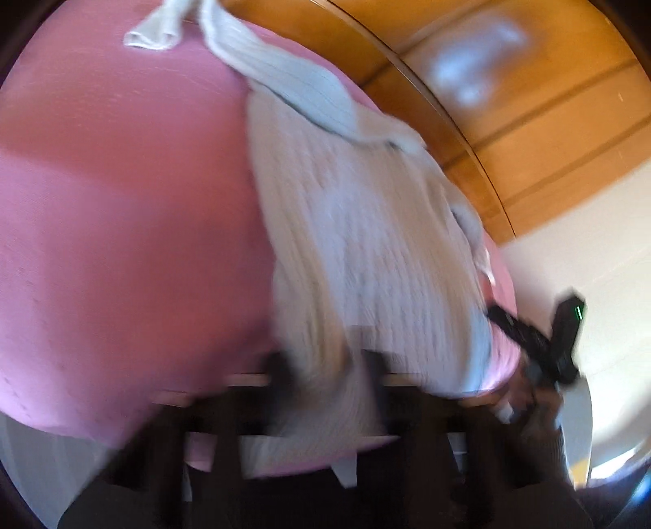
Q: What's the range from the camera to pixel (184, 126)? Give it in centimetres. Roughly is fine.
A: roughly 13 centimetres
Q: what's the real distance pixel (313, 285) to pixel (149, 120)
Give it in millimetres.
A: roughly 151 millimetres
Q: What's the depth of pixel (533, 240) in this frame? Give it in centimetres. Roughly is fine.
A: roughly 108 centimetres
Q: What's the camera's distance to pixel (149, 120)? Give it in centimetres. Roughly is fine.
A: roughly 11 centimetres
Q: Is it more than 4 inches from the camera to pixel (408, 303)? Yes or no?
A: yes
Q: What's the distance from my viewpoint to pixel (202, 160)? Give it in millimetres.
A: roughly 131 millimetres
